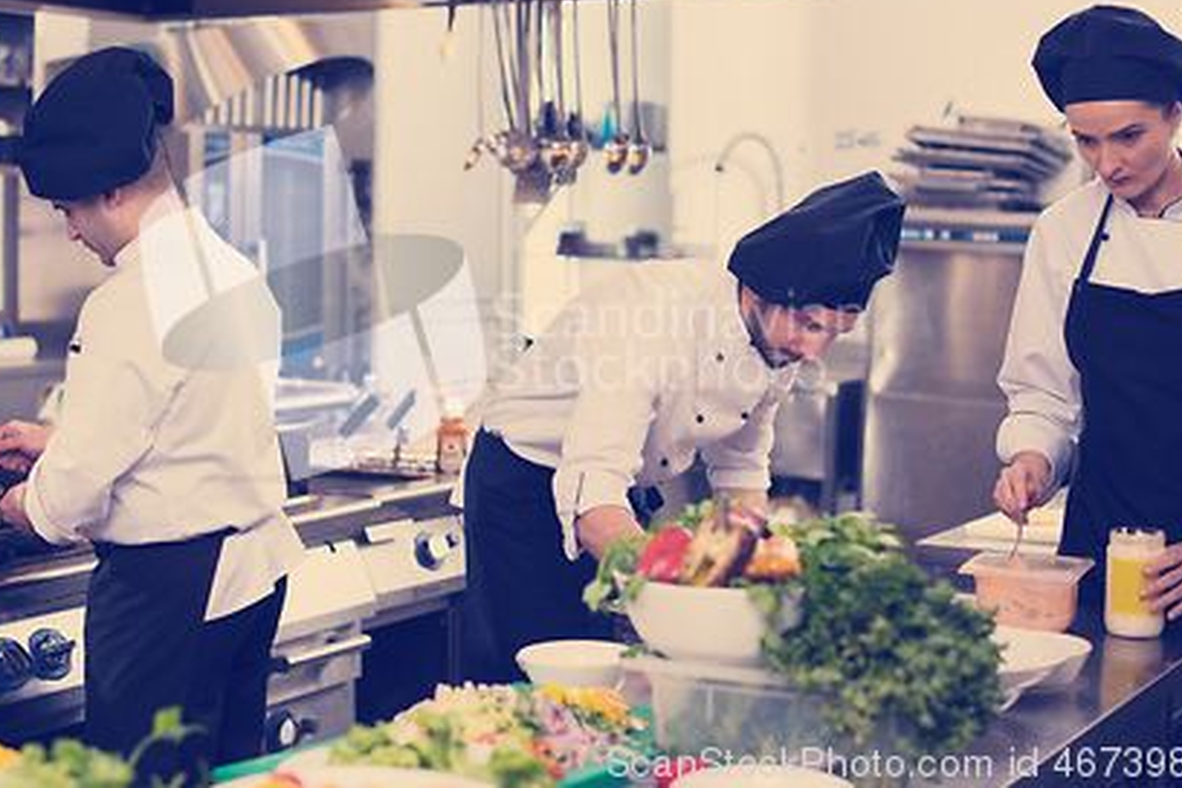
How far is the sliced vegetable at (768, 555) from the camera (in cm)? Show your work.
Endpoints: (743, 570), (802, 570)
Actual span ≈ 6.2 cm
Apparent span = 802 - 743 = 59 px
Focal length ≈ 1380 px
Distance from the camera = focal length × actual span / apparent span = 1380 × 6.2 / 59 = 145.0 cm
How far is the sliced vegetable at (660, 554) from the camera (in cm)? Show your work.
Endpoints: (672, 526), (655, 580)
Actual span ≈ 6.1 cm
Apparent span = √((672 - 655)² + (580 - 526)²) = 57 px
Distance from the camera = focal length × actual span / apparent span = 1380 × 6.1 / 57 = 147.7 cm
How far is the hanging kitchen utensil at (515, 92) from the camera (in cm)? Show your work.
Endpoints: (508, 0), (516, 173)
Actual span ≈ 40.1 cm
Apparent span = √((516 - 508)² + (173 - 0)²) = 173 px
Distance from the camera = focal length × actual span / apparent span = 1380 × 40.1 / 173 = 319.9 cm
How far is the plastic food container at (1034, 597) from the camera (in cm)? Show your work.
Endpoints: (958, 570), (1078, 583)
Actual span ≈ 17.7 cm
Apparent span = √((1078 - 958)² + (583 - 570)²) = 121 px
Distance from the camera = focal length × actual span / apparent span = 1380 × 17.7 / 121 = 201.9 cm
